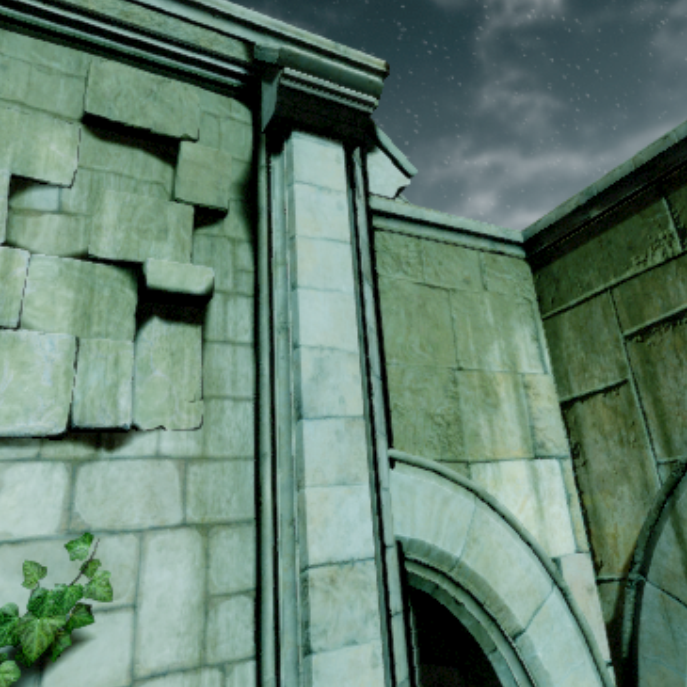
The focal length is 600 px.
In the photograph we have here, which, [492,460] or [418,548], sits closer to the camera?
[418,548]

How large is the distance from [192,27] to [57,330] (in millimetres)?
2776

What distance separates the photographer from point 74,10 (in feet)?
15.0

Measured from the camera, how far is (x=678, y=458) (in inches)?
195

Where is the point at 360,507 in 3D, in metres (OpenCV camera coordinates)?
(0.14, 1.06, 4.14)

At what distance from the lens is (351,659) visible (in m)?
3.82

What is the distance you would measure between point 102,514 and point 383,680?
194cm

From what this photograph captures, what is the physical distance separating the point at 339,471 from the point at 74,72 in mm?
3541

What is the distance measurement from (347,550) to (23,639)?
173cm

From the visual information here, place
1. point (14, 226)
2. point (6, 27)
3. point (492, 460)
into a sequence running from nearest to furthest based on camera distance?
point (14, 226)
point (6, 27)
point (492, 460)

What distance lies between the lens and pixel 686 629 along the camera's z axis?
471 centimetres

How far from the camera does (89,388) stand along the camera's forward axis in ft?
12.7

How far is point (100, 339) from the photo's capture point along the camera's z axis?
398cm

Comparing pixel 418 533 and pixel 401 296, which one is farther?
pixel 401 296

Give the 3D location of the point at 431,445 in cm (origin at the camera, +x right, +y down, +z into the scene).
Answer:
(81, 87, 536)

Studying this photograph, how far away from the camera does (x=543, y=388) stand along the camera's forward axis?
20.3 feet

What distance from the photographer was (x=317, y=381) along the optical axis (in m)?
4.28

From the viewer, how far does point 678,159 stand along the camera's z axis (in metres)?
4.98

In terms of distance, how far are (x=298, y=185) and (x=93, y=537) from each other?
9.00 ft

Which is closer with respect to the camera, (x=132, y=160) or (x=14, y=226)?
(x=14, y=226)

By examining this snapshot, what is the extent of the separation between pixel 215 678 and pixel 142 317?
2256mm

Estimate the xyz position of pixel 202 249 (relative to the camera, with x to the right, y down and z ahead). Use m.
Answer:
(-1.03, -0.73, 4.64)

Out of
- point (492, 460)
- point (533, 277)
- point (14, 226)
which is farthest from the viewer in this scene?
point (533, 277)
